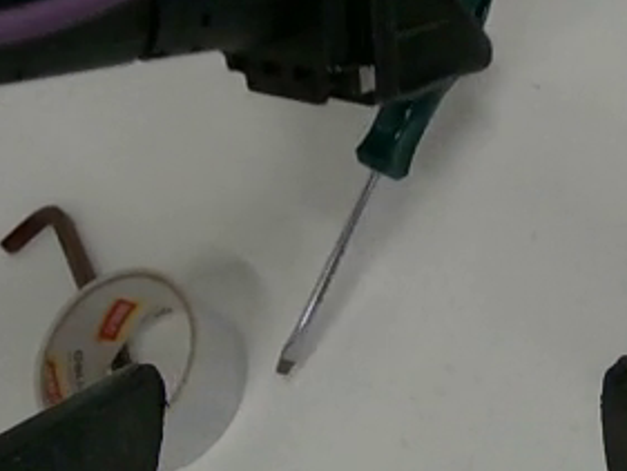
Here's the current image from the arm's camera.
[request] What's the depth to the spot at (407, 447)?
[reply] About 357 millimetres from the camera.
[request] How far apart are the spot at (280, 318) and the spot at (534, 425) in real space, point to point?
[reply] 141 millimetres
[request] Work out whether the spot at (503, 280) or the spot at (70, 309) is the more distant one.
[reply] The spot at (70, 309).
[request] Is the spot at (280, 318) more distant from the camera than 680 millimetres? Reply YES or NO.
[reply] NO
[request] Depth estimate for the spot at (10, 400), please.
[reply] Somewhere near 500 millimetres.
